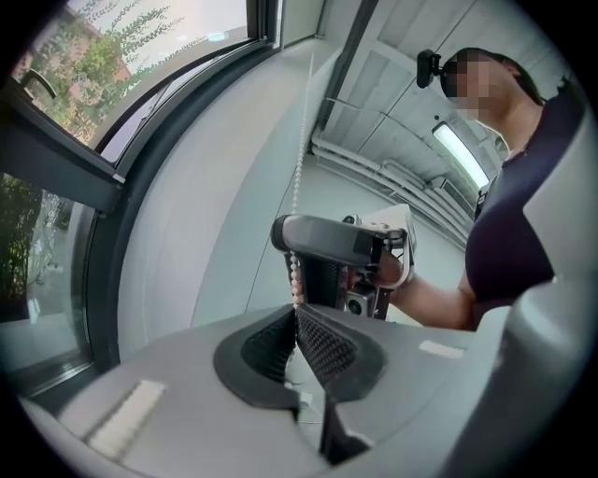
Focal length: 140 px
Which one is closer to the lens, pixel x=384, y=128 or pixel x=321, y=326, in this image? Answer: pixel x=321, y=326
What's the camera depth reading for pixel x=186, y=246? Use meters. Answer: 0.230 metres
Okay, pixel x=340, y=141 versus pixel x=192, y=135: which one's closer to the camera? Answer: pixel x=192, y=135
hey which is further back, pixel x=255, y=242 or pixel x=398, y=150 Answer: pixel x=398, y=150
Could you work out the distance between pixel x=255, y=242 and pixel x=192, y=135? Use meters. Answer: 0.472 metres
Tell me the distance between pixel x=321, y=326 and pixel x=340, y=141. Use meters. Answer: 2.286 metres
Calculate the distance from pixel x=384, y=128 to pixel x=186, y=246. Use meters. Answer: 2.141 metres
